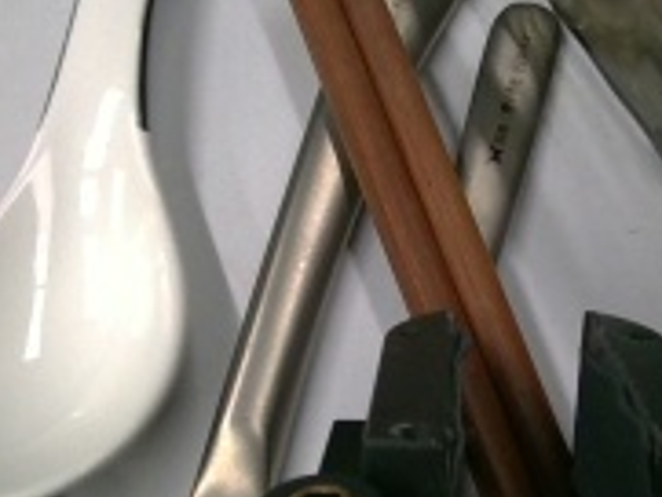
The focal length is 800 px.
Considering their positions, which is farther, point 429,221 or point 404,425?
point 429,221

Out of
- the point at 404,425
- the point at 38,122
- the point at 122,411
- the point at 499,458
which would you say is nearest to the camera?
the point at 404,425

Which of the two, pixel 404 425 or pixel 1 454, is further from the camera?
pixel 1 454

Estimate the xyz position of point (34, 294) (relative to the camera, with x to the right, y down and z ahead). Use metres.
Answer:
(-0.045, 0.007, 0.129)

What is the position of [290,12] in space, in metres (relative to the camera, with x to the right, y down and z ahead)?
(-0.007, -0.046, 0.163)

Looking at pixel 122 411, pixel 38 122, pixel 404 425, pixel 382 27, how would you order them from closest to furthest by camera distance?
pixel 404 425 < pixel 122 411 < pixel 382 27 < pixel 38 122

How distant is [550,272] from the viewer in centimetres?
12.6

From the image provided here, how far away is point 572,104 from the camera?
141 mm

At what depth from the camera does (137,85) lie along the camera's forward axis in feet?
0.48

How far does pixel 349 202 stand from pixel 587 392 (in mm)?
61

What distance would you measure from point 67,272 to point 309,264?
0.04 m

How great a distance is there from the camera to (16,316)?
128mm

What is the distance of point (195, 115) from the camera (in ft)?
0.51

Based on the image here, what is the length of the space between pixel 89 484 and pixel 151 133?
0.07 m

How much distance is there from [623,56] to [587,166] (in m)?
0.02

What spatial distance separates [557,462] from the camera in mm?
90

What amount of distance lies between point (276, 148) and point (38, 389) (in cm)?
5.7

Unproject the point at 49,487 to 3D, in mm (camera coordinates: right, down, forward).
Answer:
(-36, 31, 105)

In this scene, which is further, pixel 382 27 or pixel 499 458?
pixel 382 27

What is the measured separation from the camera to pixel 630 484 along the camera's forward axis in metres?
0.07

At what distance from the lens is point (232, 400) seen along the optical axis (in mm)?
121

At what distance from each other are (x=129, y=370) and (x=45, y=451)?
16 mm

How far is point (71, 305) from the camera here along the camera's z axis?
0.416 feet
